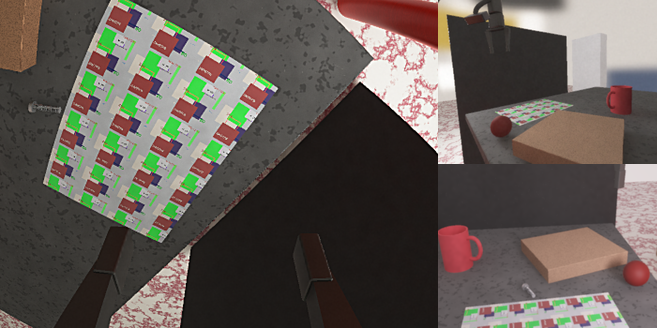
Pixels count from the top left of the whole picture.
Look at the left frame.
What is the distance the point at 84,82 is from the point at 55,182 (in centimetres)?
17.1

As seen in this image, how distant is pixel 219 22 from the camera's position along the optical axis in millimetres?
303

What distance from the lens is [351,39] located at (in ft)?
0.997

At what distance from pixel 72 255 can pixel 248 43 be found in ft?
1.516

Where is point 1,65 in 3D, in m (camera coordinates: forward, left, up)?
(0.290, 0.254, 0.120)

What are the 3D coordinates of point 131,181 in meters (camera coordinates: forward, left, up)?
(0.414, 0.120, -0.023)

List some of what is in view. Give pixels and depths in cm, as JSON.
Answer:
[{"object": "bolt", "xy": [45, 108], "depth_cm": 34.7}]

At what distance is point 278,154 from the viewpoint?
0.385 metres

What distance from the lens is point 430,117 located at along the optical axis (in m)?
1.033

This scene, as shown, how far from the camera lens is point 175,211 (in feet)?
1.442

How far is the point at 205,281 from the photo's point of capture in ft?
3.679

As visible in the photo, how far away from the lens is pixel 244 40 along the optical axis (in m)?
0.313

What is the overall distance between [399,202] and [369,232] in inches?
3.73

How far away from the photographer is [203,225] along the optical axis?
45.2 centimetres
